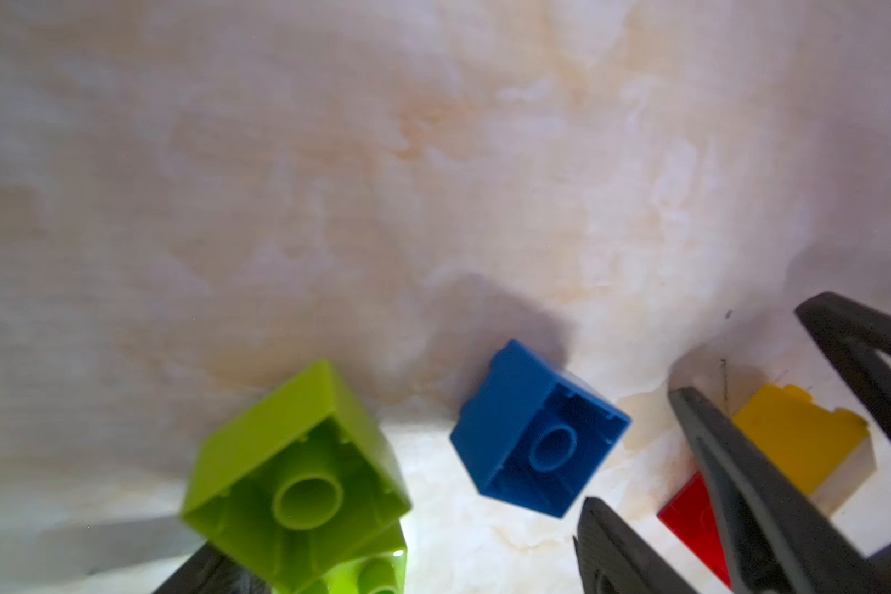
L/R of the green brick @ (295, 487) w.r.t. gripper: left
